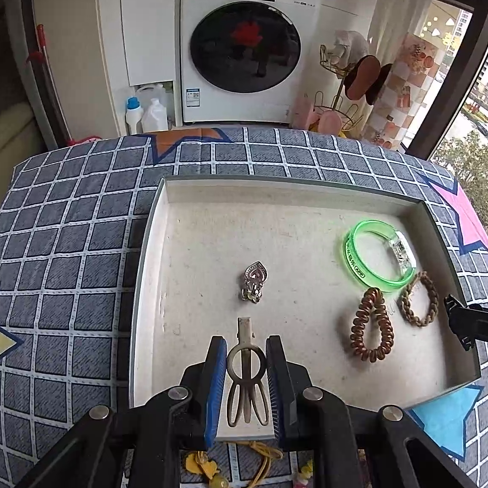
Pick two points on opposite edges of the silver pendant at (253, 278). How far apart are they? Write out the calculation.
Real size ≈ 3.4 cm
Opposite edges: (247, 300), (259, 261)
Size in the image = √((259 - 247)² + (300 - 261)²) = 41 px
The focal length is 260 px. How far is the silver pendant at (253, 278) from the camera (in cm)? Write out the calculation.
Distance from the camera = focal length · real size / size in the image = 260 · 3.4 / 41 = 21.6 cm
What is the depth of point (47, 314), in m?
0.183
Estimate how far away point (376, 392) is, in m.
0.178
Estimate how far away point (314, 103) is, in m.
1.120
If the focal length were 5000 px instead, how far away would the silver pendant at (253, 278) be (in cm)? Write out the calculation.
Distance from the camera = focal length · real size / size in the image = 5000 · 3.4 / 41 = 414.6 cm
